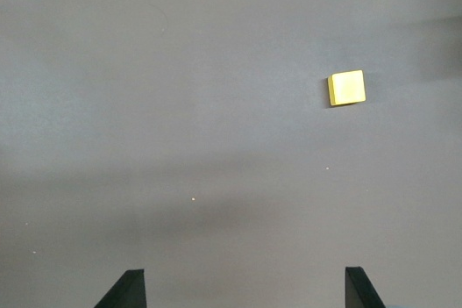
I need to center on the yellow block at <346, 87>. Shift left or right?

right

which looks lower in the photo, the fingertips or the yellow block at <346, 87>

the fingertips

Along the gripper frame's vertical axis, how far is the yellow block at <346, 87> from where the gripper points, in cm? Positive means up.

11.6

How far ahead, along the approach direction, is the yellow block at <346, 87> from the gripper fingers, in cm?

39.4

